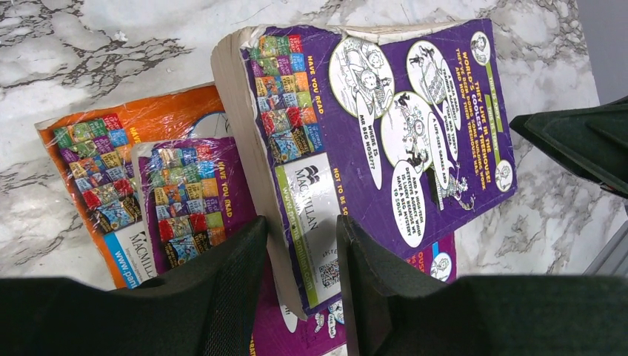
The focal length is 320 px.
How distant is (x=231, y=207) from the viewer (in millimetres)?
150

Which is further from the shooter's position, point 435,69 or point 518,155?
point 518,155

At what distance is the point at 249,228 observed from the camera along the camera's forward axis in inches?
4.80

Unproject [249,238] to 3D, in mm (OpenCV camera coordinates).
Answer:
(-23, 19, 111)

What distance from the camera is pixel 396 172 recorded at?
0.569 ft

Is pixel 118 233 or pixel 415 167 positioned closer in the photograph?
pixel 118 233

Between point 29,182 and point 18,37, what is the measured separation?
2.85 inches

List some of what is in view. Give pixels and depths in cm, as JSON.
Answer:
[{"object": "orange book", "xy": [111, 148], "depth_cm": 15.2}, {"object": "top purple book", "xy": [385, 126], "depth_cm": 16.8}]

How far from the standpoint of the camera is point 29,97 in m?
0.159

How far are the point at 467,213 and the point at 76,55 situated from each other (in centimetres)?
24.7

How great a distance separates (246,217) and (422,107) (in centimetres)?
11.6

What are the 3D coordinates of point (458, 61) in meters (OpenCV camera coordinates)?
(0.091, -0.077, 0.205)

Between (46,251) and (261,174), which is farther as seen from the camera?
(46,251)

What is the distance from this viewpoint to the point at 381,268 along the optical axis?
0.277 feet

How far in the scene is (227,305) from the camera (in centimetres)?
7.9

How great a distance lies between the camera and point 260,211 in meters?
0.148

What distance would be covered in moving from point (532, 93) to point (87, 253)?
469mm

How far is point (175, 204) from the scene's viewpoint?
14.0 centimetres
